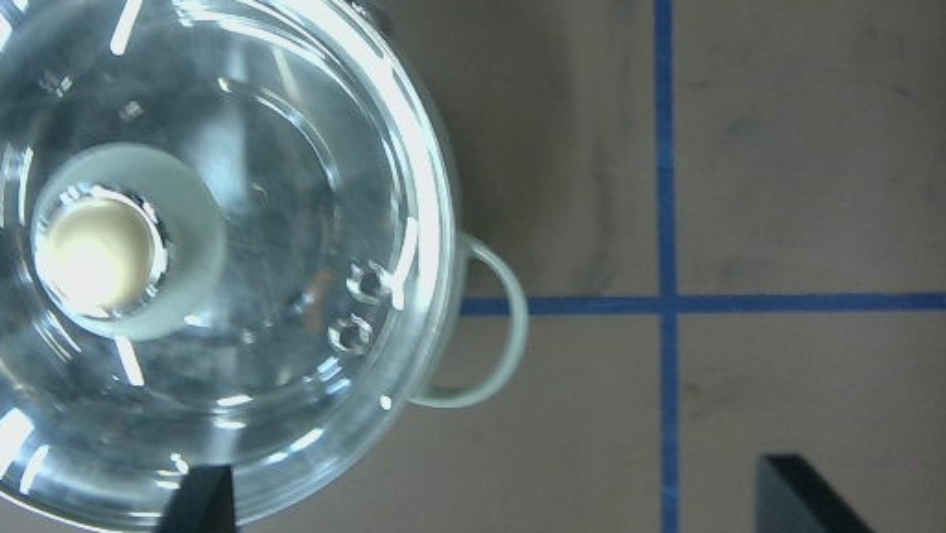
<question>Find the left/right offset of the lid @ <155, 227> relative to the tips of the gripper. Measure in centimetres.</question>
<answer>10.5 to the left</answer>
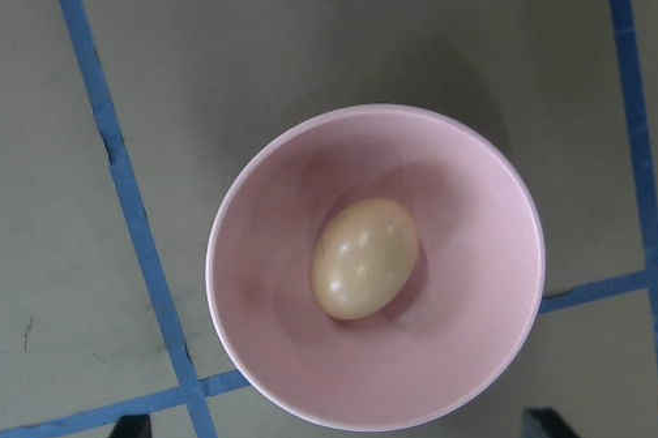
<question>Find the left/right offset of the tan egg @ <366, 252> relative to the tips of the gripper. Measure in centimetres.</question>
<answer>2.3 to the right</answer>
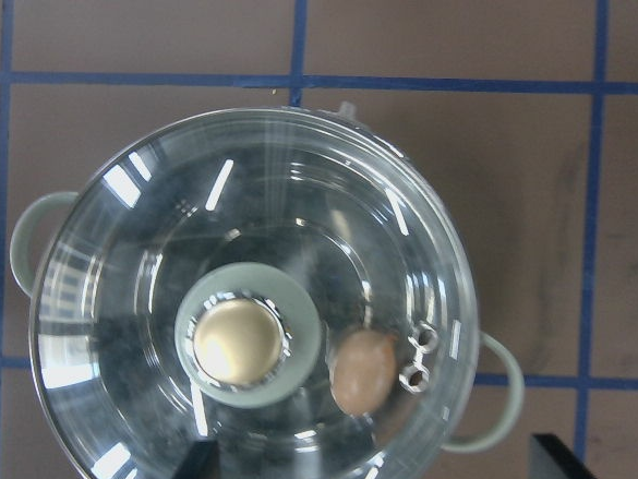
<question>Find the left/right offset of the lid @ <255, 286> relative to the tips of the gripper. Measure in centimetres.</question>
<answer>4.7 to the left</answer>
